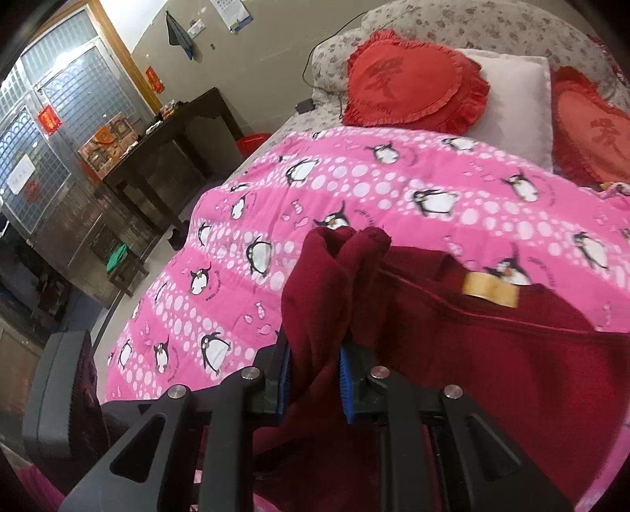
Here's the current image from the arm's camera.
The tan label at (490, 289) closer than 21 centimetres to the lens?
yep

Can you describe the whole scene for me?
A black gripper is holding a dark red garment over a bed with a pink penguin-patterned cover. Red ruffled cushions and a white pillow sit at the head of the bed. Behind it are a dark wooden table, a small stool and a door with patterned glass panes.

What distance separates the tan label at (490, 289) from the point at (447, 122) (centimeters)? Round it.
About 44 centimetres apart.

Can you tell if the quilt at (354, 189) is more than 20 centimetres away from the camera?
yep

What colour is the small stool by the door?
The stool is dark brown, with something green lying on its seat.

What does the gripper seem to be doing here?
It seems to be pinching a dark red garment on the bed, perhaps to fold or arrange it.

